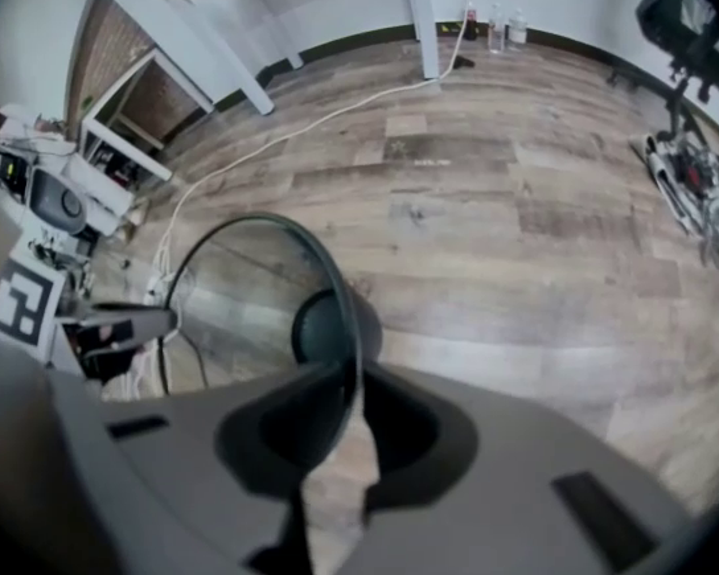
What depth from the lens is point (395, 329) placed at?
1.196 ft

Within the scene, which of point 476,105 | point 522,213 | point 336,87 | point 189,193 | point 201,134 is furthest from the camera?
point 201,134

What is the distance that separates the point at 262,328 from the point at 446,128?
70.4cm

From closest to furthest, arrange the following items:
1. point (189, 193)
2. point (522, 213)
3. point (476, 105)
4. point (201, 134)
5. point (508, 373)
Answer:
1. point (508, 373)
2. point (522, 213)
3. point (476, 105)
4. point (189, 193)
5. point (201, 134)

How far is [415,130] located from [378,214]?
0.961 ft

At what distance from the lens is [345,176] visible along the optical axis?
1.524 ft

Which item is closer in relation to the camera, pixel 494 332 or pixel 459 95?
pixel 494 332

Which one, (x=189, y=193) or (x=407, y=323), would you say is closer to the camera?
(x=407, y=323)

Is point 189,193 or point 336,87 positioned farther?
point 189,193

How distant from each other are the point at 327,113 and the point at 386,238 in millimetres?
576

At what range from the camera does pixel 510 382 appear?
29.1 cm

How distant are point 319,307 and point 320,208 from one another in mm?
252

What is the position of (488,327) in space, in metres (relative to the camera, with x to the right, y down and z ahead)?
(0.228, 0.074, 0.321)

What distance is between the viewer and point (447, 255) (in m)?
0.363

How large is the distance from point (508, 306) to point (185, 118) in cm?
257.5

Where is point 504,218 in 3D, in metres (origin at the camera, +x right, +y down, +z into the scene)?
(0.298, -0.133, 0.342)

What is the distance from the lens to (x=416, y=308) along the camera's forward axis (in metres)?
0.361

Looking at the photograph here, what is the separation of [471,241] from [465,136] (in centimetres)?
30.3

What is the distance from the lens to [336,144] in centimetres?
50.0

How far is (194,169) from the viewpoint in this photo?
77.6cm

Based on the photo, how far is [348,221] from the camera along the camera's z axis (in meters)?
0.435

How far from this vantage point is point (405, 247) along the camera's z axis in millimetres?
388

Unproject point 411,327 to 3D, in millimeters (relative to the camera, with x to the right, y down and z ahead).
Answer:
(95, 73, 357)
